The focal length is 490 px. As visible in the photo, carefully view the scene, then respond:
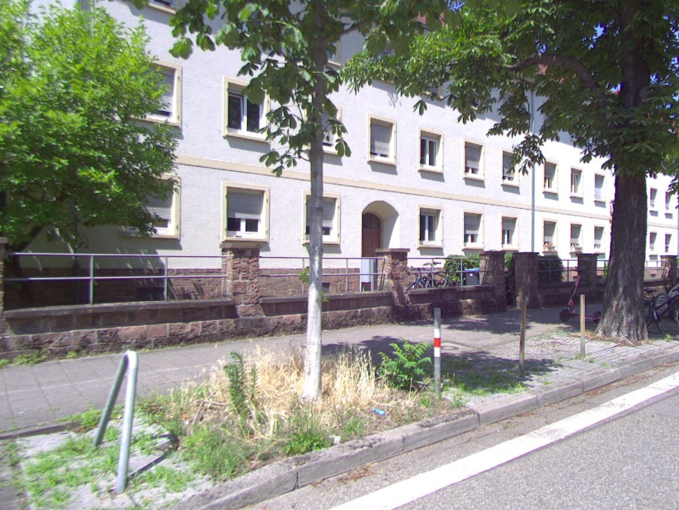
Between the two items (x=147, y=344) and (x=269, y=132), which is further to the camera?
(x=147, y=344)

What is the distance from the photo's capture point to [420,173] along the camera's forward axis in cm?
1952

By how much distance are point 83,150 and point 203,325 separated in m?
3.42

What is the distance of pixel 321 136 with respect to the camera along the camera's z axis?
4839 mm

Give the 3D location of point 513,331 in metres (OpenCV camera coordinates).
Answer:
(3.34, 1.41, 9.22)

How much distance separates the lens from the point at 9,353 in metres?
6.74

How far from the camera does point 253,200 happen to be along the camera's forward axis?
15545 mm

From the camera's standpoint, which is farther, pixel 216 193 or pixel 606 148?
pixel 216 193

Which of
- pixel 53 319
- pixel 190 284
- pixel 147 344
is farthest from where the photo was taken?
pixel 190 284

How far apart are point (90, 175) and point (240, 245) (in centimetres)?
275

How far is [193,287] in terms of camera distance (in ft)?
46.8

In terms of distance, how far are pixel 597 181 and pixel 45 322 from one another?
95.7ft

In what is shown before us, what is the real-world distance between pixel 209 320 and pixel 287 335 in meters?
1.37

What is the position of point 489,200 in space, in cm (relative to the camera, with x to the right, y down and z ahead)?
(686, -238, 2205)

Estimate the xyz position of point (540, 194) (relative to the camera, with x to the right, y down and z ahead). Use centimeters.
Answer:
(1033, -298, 2452)

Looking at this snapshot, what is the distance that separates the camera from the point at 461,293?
11990 mm

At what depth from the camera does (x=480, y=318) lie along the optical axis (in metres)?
11.0

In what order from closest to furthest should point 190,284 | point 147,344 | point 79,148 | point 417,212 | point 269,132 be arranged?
point 269,132 → point 147,344 → point 79,148 → point 190,284 → point 417,212

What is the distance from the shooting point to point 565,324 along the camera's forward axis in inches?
388

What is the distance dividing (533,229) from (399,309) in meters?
16.0

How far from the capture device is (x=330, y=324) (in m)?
9.63

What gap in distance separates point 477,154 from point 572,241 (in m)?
8.98

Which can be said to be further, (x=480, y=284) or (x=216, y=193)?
(x=216, y=193)
